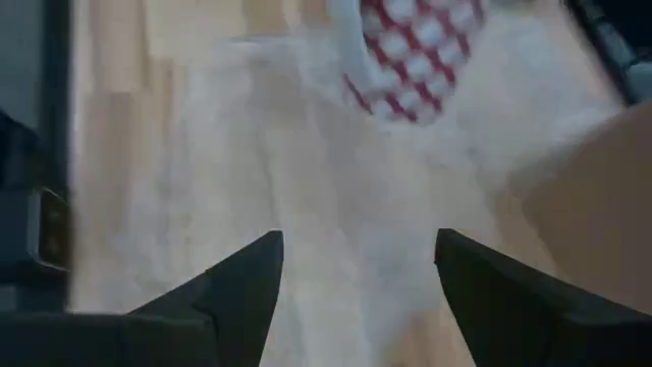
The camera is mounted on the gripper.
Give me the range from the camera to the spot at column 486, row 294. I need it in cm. It's 7.7 cm away.
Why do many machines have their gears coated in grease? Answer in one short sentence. Grease reduces friction and wear between the gear teeth.
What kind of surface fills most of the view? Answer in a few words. a light wooden tabletop
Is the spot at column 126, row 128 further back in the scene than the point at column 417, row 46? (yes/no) Yes
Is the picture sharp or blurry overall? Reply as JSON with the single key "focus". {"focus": "blurry"}
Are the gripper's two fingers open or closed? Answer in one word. Open
